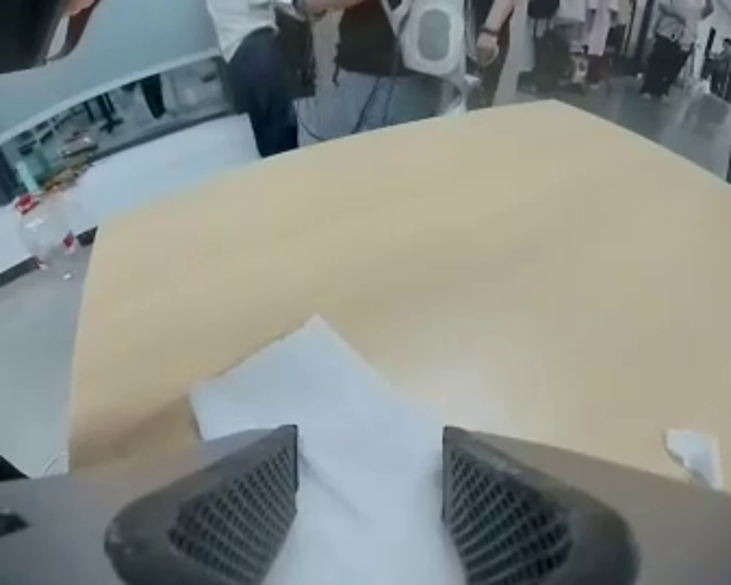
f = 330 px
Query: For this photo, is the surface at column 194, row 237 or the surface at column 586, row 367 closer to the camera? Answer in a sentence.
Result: The surface at column 194, row 237 and the surface at column 586, row 367 differ in depth, and the closer of them is the surface at column 586, row 367.
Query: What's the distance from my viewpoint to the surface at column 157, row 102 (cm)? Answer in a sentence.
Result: The depth of the surface at column 157, row 102 is 184cm.
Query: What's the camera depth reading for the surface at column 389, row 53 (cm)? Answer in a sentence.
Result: From the viewpoint of this photo, the surface at column 389, row 53 is 69cm away.
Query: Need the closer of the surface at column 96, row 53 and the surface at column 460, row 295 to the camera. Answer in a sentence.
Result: Of the surface at column 96, row 53 and the surface at column 460, row 295, the camera is closer to the surface at column 460, row 295.
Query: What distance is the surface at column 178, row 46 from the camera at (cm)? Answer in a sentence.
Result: The depth at the surface at column 178, row 46 is 151cm.
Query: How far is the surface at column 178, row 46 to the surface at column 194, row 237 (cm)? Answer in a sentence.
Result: Measured in 3D, the distance from the surface at column 178, row 46 to the surface at column 194, row 237 is 203cm.
